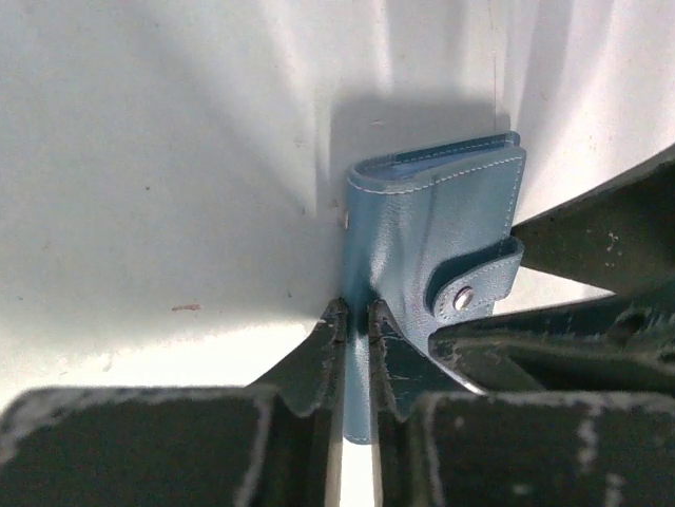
Is it the spot at pixel [436, 271] or the spot at pixel [168, 168] that's closer to the camera?
Answer:
the spot at pixel [168, 168]
Is it the spot at pixel [25, 179] or the spot at pixel [490, 261] that's closer to the camera?
Answer:
the spot at pixel [25, 179]
Is it the spot at pixel [392, 147] or the spot at pixel [169, 267] that's closer to the camera?
Answer:
the spot at pixel [169, 267]
The spot at pixel [392, 147] to the spot at pixel [169, 267], how far? A rough figure will do. Write numbers in words.
Answer:
seven centimetres
Give me the depth of the spot at pixel [82, 239]. A rough figure will do. Write numbers in words.
Answer:
ten centimetres
What's the distance between the spot at pixel [436, 271] and the spot at pixel [168, 168]? A rough figure will do. Write numbers in words.
Answer:
nine centimetres
